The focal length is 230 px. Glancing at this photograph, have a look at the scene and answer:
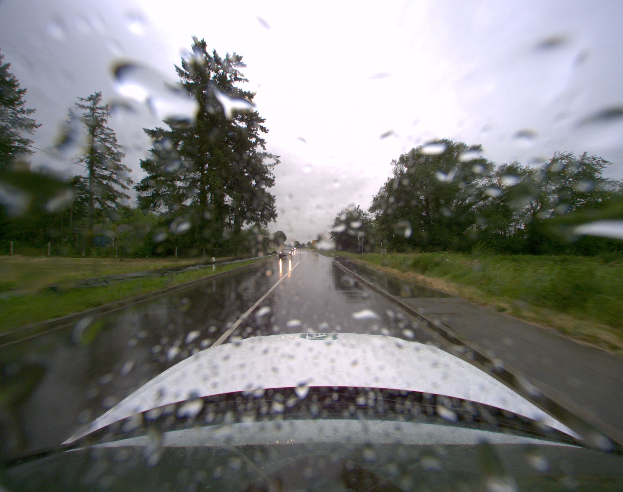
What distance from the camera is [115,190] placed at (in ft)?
111

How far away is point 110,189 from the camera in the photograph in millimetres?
33779

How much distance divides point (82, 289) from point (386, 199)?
36.2m

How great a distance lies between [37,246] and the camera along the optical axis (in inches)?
940

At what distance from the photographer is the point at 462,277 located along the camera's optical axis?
26.7 feet

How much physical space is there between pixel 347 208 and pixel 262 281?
47129 mm

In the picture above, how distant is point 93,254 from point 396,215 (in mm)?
39973

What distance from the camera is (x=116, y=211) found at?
34.1 m

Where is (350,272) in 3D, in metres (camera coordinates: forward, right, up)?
(14.32, 2.10, -1.67)

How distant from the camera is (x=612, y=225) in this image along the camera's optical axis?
31118 millimetres

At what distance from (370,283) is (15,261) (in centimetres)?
2735

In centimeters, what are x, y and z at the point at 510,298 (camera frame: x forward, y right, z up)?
(561, 469, -129)

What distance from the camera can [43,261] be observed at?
18761 mm

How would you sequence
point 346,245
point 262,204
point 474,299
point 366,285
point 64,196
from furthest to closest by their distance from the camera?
point 346,245
point 64,196
point 262,204
point 366,285
point 474,299

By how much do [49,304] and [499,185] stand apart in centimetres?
4542

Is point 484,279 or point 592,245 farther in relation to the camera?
point 592,245

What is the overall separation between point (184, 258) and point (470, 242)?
38.6 metres

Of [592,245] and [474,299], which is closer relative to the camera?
[474,299]

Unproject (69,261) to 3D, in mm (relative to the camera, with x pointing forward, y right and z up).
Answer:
(19730, -20831, -1360)

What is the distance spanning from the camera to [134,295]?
6951 millimetres

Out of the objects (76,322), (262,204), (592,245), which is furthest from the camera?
(592,245)

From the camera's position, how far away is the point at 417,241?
34.9 m

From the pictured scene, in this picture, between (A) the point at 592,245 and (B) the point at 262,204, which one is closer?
(B) the point at 262,204
